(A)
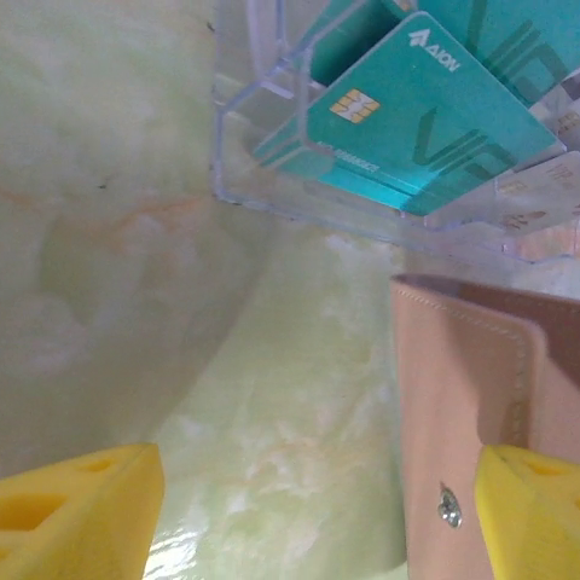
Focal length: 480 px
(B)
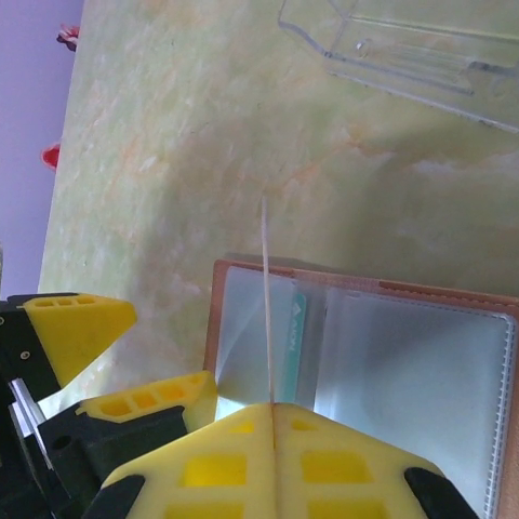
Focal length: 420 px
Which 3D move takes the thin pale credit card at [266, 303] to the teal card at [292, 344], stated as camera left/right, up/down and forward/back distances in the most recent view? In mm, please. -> Right 10 mm, down 15 mm and back 12 mm
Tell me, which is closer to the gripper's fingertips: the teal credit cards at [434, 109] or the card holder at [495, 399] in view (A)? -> The card holder
